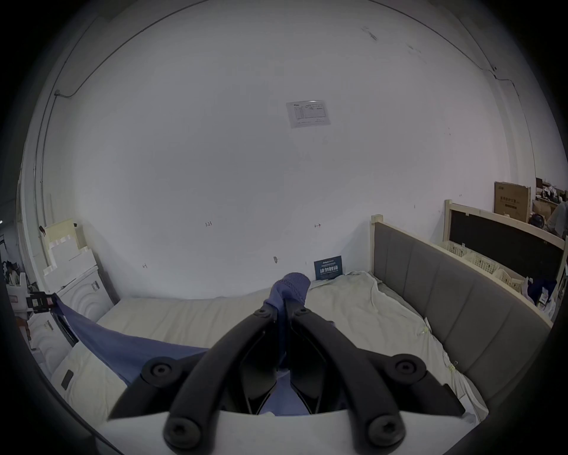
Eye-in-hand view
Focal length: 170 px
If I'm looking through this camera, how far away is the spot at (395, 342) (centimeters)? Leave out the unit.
42.3

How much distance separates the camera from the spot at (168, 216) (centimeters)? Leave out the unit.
88.7

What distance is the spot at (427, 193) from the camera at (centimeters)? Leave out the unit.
93.7

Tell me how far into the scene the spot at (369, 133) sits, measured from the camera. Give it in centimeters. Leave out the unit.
83.4

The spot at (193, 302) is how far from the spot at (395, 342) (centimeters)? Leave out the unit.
112.6

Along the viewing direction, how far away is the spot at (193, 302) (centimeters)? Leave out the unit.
93.9

